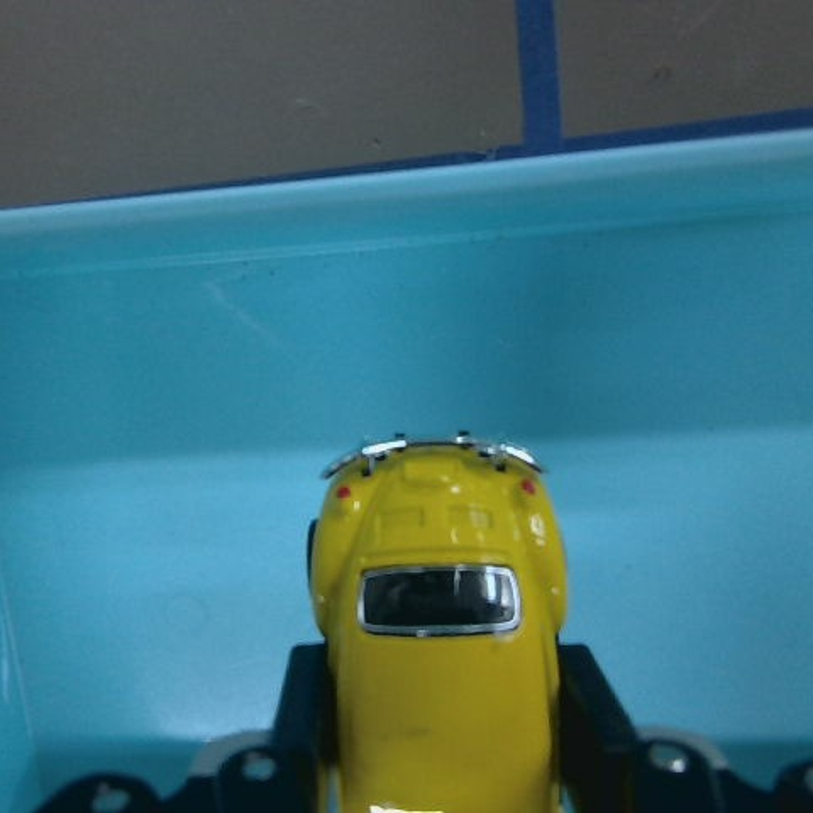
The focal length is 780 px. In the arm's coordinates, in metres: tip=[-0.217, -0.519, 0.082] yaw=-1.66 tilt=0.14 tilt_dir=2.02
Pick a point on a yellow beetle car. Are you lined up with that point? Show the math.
Yellow beetle car: at (437, 642)
Spot straight below the gripper: (440, 695)
Error right in the image ≈ 0.002 m
Error up in the image ≈ 0.025 m
Image right, in the arm's axes = (cos(yaw), sin(yaw)) = (cos(-1.66), sin(-1.66)) = (-0.089, -0.996)
Image up, in the arm's axes = (-sin(yaw), cos(yaw)) = (0.996, -0.089)
Move = error right × image right + error up × image up = 0.002 × (-0.089, -0.996) + 0.025 × (0.996, -0.089) = (0.025, -0.004) m
Target = tip + move = (-0.217, -0.519) + (0.025, -0.004) = (-0.192, -0.523) m
Length of the move = √(0.025² + (-0.004)²) = 0.025 m
Lined up (within 0.02 m)? 0.025 ≥ 0.02, so no
